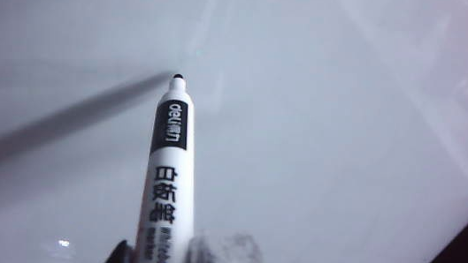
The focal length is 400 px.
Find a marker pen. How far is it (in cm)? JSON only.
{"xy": [165, 229], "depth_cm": 9.3}
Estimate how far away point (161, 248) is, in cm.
8.9
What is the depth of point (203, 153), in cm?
22.1
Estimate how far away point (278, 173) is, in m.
0.23
